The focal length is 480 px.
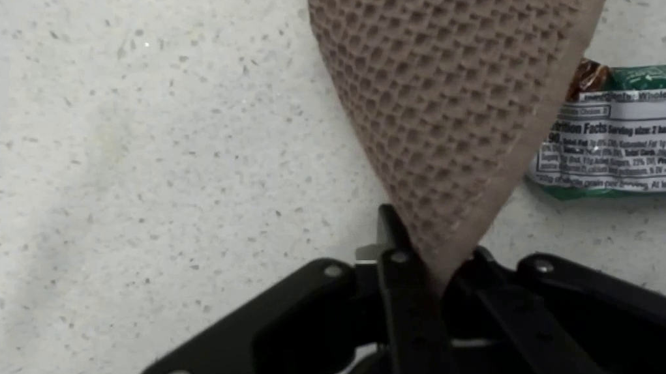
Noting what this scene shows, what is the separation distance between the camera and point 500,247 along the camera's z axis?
0.616 feet

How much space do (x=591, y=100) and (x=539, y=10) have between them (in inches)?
1.73

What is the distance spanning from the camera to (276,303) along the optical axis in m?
0.11

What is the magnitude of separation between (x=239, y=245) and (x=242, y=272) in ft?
0.04

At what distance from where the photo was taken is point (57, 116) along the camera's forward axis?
0.17m

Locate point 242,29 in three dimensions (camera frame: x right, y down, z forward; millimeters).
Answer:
(-31, -54, 162)

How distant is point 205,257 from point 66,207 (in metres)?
0.06

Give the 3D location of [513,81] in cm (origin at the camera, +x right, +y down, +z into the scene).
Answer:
(4.8, -2.8, 12.8)

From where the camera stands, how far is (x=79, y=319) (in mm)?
199

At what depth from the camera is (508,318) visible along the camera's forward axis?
0.10m

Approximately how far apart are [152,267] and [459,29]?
0.14 m

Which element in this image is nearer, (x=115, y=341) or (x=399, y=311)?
(x=399, y=311)

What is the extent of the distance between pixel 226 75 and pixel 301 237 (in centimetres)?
6.7

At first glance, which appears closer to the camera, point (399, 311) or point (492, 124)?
point (399, 311)

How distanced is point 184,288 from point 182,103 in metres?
0.08

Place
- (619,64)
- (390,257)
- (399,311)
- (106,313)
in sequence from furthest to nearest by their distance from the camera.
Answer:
1. (106,313)
2. (619,64)
3. (390,257)
4. (399,311)

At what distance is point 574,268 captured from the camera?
0.12m

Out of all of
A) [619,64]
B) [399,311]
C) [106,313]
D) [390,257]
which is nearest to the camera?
[399,311]

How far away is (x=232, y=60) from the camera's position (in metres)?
0.17

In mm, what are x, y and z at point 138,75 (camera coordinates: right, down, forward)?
(-69, -40, 167)

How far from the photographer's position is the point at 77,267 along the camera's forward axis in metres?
0.19

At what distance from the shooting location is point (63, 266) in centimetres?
19.1

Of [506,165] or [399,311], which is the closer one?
[399,311]
